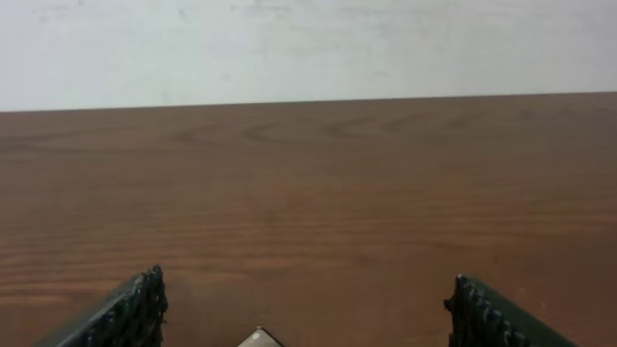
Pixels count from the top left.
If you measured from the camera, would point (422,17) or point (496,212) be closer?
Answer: Point (496,212)
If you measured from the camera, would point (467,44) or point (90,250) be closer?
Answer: Point (90,250)
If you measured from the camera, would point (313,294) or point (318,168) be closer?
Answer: Point (313,294)
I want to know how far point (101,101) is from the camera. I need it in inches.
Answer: Roughly 22.4 in
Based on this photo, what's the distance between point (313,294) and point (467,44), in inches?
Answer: Roughly 20.7 in
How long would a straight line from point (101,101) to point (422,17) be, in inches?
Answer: Roughly 19.5 in
